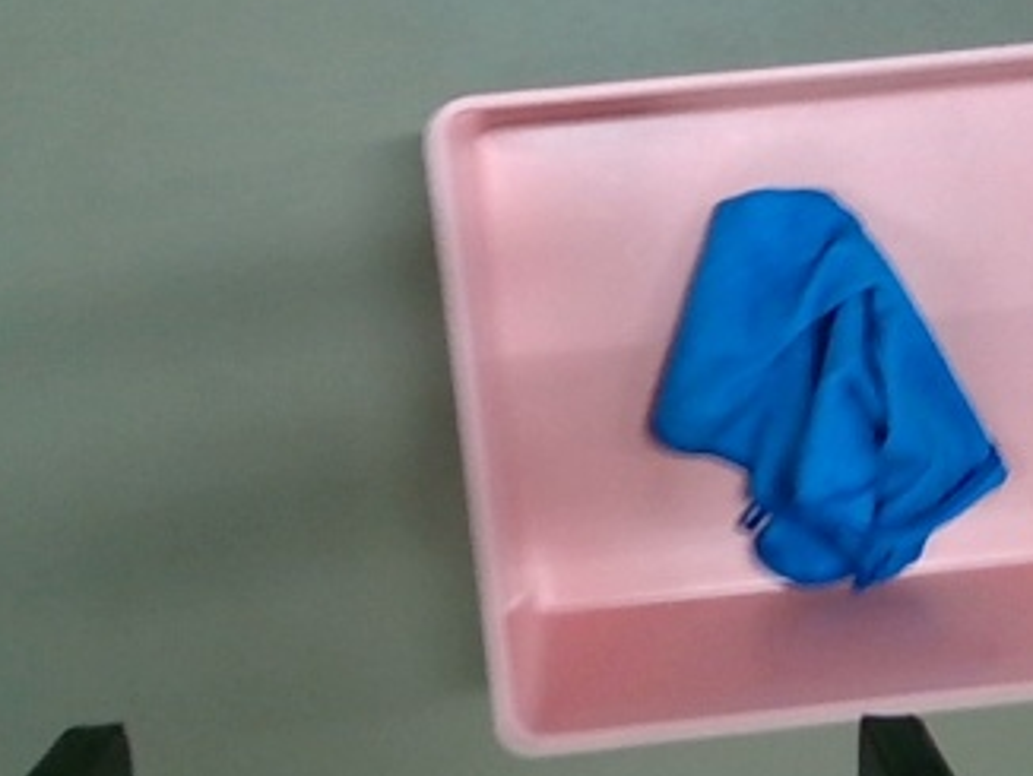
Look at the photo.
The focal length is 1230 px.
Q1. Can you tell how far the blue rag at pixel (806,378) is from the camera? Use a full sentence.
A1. The depth of the blue rag at pixel (806,378) is 49.5 centimetres.

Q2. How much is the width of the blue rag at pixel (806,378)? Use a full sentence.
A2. The breadth of the blue rag at pixel (806,378) is about 10.2 centimetres.

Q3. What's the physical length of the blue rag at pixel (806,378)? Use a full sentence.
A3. Lengthwise, the blue rag at pixel (806,378) comes in at around 16.2 centimetres.

